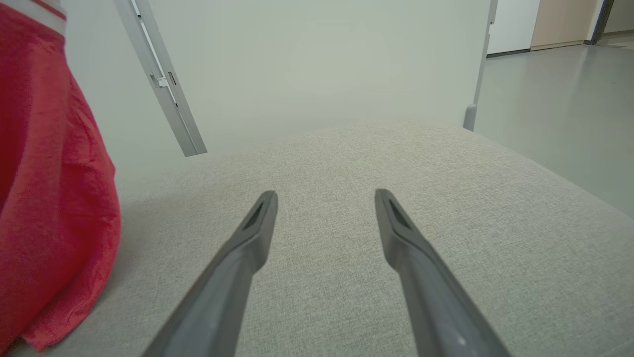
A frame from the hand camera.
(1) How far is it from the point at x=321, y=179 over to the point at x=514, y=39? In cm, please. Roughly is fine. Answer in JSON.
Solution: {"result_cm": 420}
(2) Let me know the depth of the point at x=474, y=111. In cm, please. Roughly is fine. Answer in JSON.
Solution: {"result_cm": 91}
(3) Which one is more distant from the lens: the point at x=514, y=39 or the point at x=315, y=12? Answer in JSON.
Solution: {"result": "point at x=514, y=39"}
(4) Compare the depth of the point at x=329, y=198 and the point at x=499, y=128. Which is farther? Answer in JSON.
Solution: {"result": "point at x=499, y=128"}
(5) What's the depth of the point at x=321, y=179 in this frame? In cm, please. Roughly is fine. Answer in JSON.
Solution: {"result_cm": 34}
